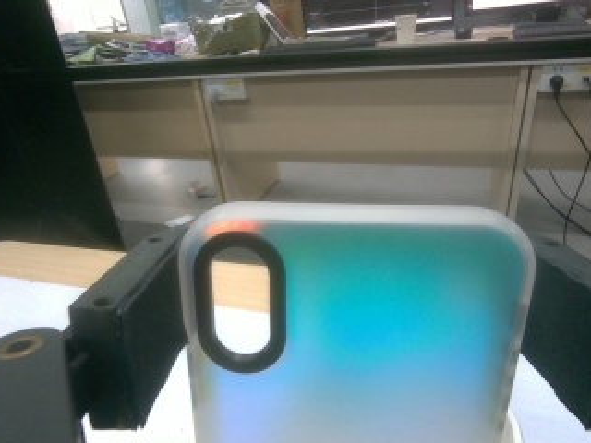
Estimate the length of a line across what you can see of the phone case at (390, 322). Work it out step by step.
Real size ≈ 6.3 cm
Edges: (185, 322), (525, 322)
Size in pixels = 525 − 185 = 340 px
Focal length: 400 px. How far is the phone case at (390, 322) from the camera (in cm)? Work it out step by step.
Depth = focal length × real size ÷ size in pixels = 400 × 6.3 ÷ 340 = 7.4 cm
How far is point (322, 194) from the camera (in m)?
2.109
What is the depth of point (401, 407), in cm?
8.1
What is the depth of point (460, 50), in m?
1.137
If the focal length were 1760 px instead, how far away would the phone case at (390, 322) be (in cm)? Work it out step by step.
Depth = focal length × real size ÷ size in pixels = 1760 × 6.3 ÷ 340 = 32.6 cm
